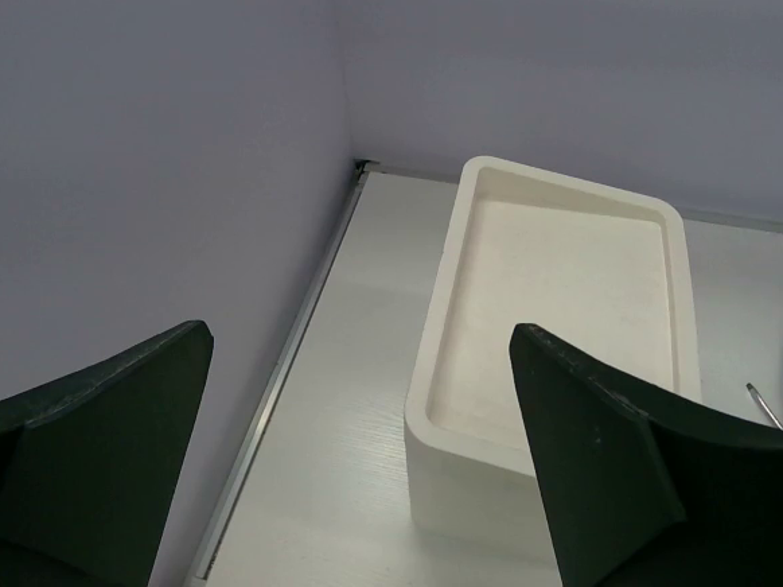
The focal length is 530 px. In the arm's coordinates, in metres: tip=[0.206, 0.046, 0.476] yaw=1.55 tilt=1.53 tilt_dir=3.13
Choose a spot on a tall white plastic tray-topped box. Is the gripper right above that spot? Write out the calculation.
Tall white plastic tray-topped box: pixel (577, 257)
Where the gripper would land: (407, 570)
Offset right in the picture ≈ 0.154 m
Offset up in the picture ≈ 0.199 m
Picture right, in the arm's axes = (cos(yaw), sin(yaw)) = (cos(1.55), sin(1.55)) = (0.021, 1.000)
Picture up, in the arm's axes = (-sin(yaw), cos(yaw)) = (-1.000, 0.021)
Move = offset right · picture right + offset up · picture up = 0.154 · (0.021, 1.000) + 0.199 · (-1.000, 0.021) = (-0.196, 0.158) m
New position = tip + move = (0.206, 0.046) + (-0.196, 0.158) = (0.010, 0.204) m
Length of the move = √((-0.196)² + 0.158²) = 0.252 m
Lined up (within 0.02 m)? 0.252 ≥ 0.02, so no
